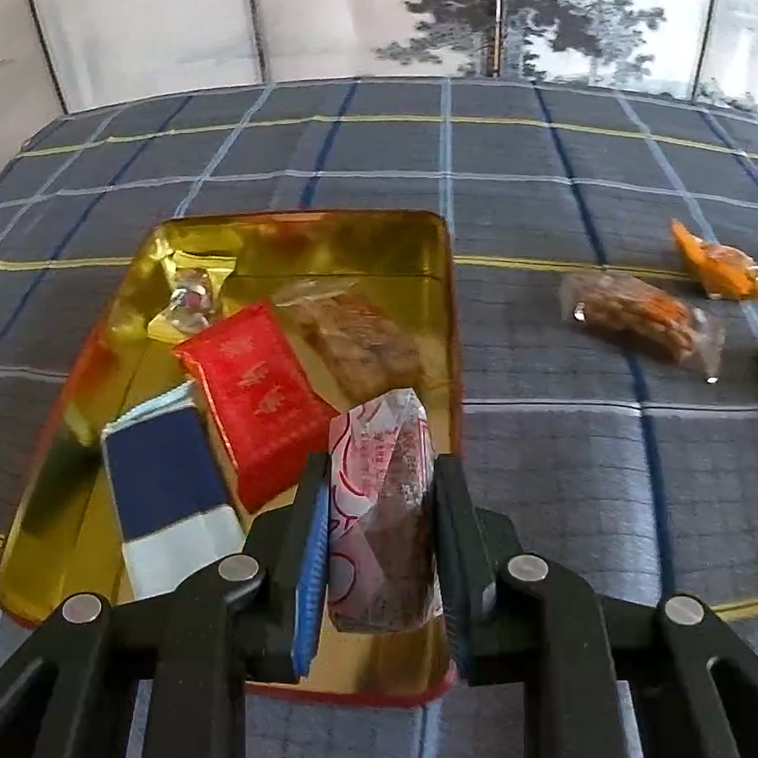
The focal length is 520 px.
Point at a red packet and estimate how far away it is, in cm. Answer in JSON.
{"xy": [255, 391], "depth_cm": 24.2}
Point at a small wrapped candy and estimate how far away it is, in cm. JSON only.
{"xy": [192, 298], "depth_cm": 28.6}
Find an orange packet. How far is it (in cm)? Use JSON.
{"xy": [720, 265], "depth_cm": 26.8}
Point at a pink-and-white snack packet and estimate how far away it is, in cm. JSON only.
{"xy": [385, 508], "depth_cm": 9.8}
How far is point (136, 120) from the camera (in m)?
0.539
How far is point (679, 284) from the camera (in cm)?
30.4
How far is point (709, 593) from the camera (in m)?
0.173
